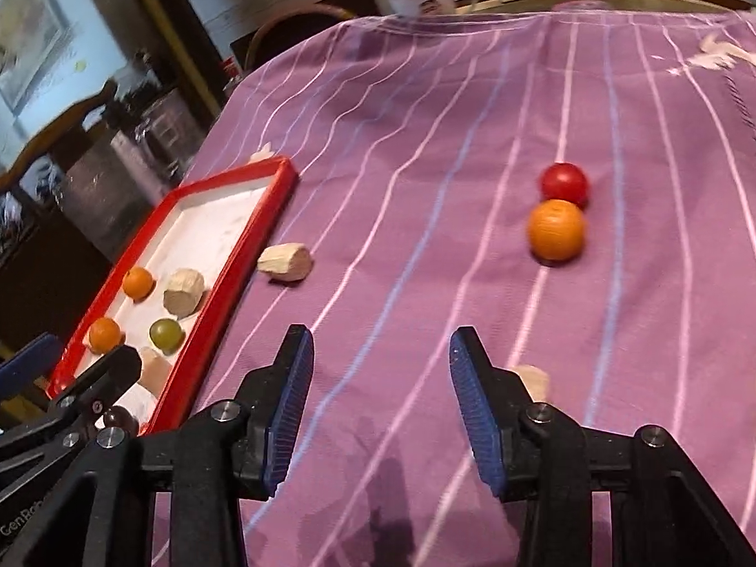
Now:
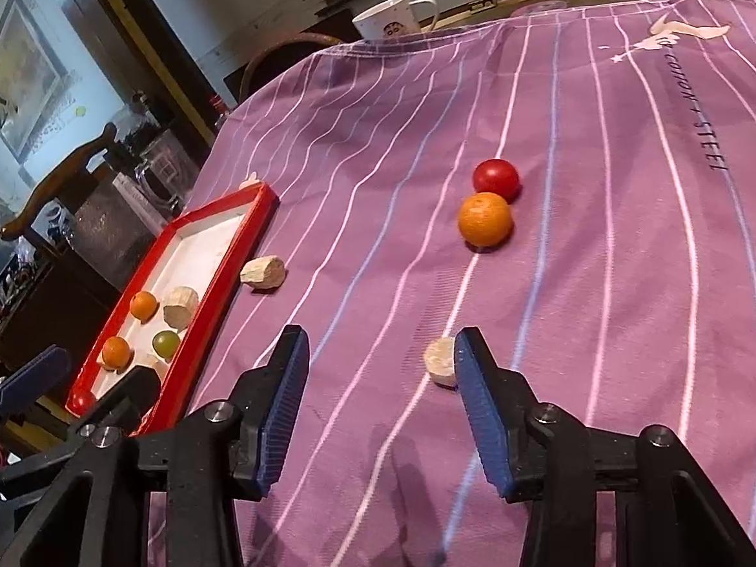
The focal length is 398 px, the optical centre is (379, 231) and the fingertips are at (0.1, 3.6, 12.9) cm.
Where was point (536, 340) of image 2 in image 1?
[616, 372]
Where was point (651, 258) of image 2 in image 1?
[726, 292]
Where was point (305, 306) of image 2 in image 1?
[337, 305]
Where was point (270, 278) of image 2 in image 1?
[295, 270]
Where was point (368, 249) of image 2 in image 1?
[413, 247]
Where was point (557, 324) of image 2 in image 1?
[638, 356]
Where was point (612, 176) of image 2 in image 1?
[683, 198]
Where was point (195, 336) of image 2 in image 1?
[204, 329]
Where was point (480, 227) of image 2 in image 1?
[556, 239]
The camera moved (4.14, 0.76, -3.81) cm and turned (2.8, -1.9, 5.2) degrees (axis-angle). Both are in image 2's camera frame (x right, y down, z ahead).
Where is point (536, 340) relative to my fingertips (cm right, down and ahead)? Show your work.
In image 1: (616, 372)
Lens distortion: too large to triangulate
Estimated depth: about 18.2 cm
Right of the camera: about 7.8 cm
Down from the camera: about 5.4 cm
From the fingertips = (right, down, depth) - fingertips = (7.8, 5.4, 18.2) - (0.1, 3.6, 12.9) = (7.7, 1.8, 5.3) cm
Would the fingertips close on that exact spot? no
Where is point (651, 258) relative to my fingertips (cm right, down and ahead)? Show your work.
In image 1: (726, 292)
Lens distortion: too large to triangulate
Estimated depth: about 17.5 cm
Right of the camera: about 14.5 cm
Down from the camera: about 1.4 cm
From the fingertips = (right, down, depth) - fingertips = (14.5, 1.4, 17.5) - (0.1, 3.6, 12.9) = (14.4, -2.2, 4.6) cm
Would the fingertips close on that exact spot? no
